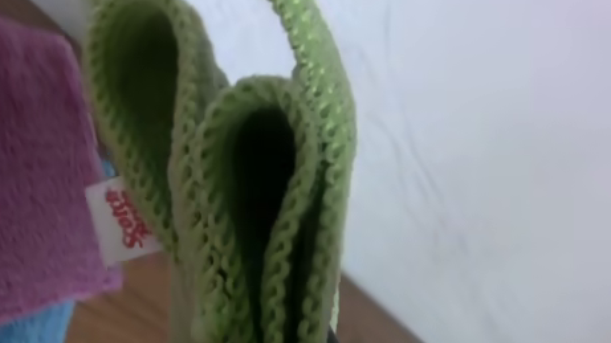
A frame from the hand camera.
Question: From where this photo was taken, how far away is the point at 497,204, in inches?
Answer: ~18.2 in.

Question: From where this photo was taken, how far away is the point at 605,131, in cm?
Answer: ~36.3 cm.

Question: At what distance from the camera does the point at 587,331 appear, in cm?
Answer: ~73.6 cm.

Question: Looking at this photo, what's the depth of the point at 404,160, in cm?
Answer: ~41.7 cm.

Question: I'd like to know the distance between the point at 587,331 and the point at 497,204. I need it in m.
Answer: ~0.450 m.

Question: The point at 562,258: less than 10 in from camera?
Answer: No.

